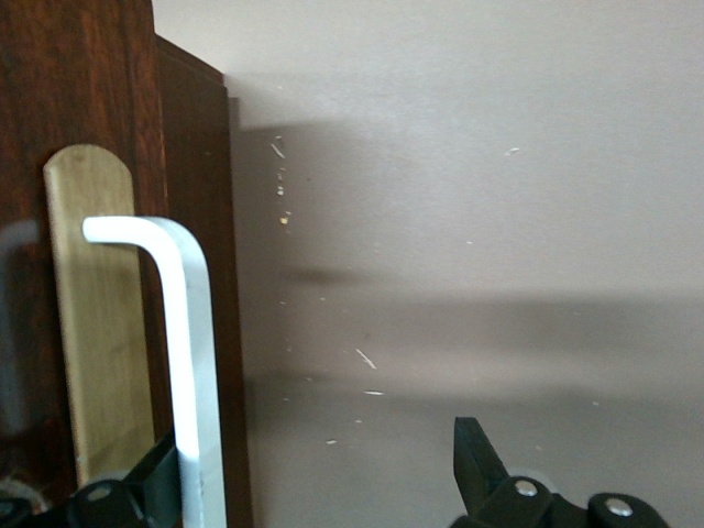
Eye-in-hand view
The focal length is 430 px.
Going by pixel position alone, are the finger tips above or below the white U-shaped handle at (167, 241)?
Below
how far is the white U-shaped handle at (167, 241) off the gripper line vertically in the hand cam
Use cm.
Up by 7.4 centimeters
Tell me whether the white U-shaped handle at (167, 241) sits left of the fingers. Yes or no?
Yes
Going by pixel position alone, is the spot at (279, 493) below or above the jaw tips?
Below
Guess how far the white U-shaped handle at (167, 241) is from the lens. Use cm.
12.0 centimeters
